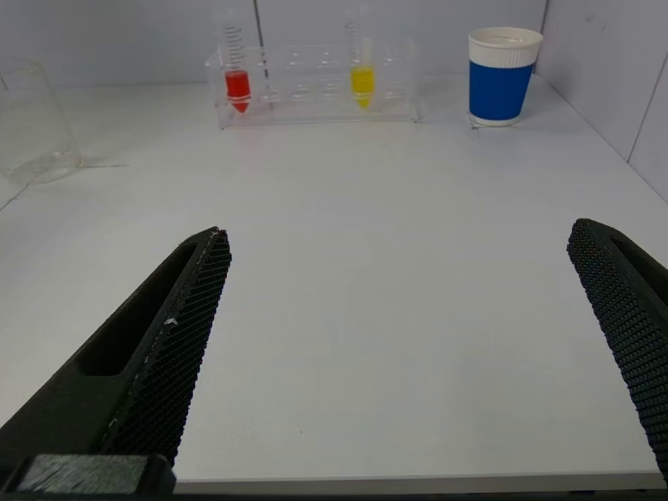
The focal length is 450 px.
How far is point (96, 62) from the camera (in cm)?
66.2
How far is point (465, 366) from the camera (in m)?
0.259
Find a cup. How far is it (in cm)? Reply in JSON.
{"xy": [504, 47], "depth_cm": 45.5}
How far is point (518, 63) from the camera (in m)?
0.465
